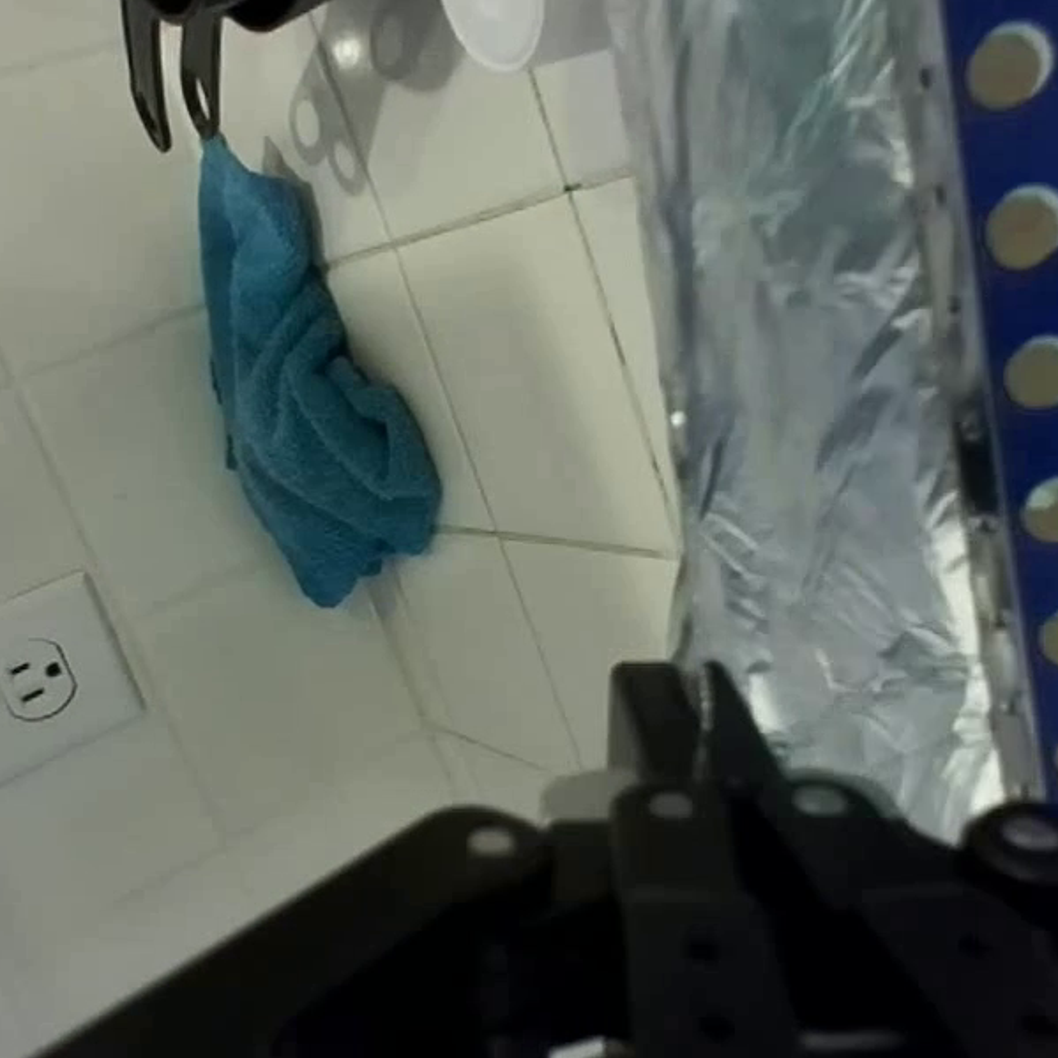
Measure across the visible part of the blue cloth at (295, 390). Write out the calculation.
True size ~ 16.8 cm
Edge pixels: (200, 202), (383, 563)
Size in the image = sqrt((383 - 200)**2 + (563 - 202)**2) = 405 px
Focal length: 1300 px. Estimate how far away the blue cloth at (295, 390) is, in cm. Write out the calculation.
Depth = focal length * true size / size in the image = 1300 * 16.8 / 405 = 53.9 cm
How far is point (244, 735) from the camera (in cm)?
61.2
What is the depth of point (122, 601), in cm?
57.8
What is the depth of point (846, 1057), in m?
0.10
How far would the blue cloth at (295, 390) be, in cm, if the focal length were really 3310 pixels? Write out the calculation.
Depth = focal length * true size / size in the image = 3310 * 16.8 / 405 = 137.3 cm
